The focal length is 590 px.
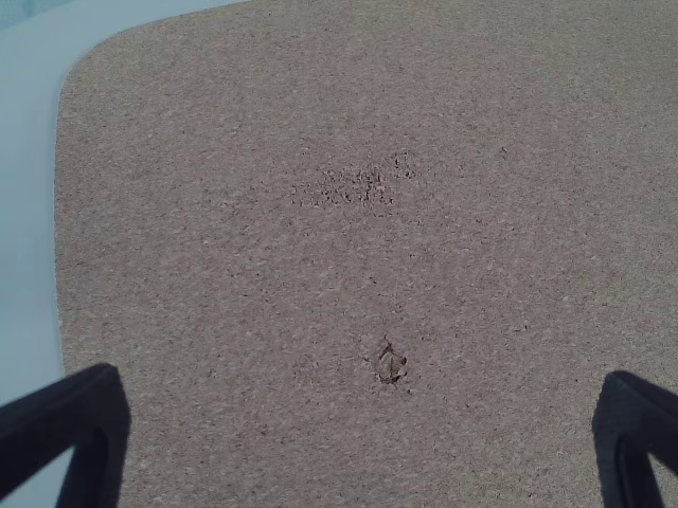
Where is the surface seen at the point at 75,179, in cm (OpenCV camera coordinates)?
(-12.4, -3.6, 21.9)

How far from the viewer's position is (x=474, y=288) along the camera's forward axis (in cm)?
21.5

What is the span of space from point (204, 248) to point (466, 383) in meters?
0.108

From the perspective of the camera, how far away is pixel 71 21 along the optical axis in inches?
10.09

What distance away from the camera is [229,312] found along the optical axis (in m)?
0.204

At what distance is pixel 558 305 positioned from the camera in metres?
0.215

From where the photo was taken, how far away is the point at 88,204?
216mm

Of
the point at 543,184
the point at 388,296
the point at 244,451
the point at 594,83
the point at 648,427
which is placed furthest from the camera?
the point at 594,83

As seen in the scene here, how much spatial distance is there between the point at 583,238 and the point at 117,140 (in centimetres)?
20.2

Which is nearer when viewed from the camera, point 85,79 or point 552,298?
point 552,298

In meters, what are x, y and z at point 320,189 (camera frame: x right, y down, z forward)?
(-0.017, -0.029, 0.225)

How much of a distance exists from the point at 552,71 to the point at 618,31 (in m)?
0.068

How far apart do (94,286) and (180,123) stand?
0.258ft

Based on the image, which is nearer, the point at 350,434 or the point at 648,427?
the point at 648,427

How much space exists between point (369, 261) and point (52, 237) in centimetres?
13.2

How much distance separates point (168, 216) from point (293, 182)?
2.01 inches

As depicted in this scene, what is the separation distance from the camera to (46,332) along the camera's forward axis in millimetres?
196

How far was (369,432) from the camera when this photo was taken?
19.2cm

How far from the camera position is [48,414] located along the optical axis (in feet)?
0.223

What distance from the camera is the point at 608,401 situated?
0.297ft

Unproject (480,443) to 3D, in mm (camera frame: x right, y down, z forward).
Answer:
(40, 63, 193)

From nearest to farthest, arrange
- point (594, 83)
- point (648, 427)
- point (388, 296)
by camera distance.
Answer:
1. point (648, 427)
2. point (388, 296)
3. point (594, 83)

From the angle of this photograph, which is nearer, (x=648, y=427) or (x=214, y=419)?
(x=648, y=427)
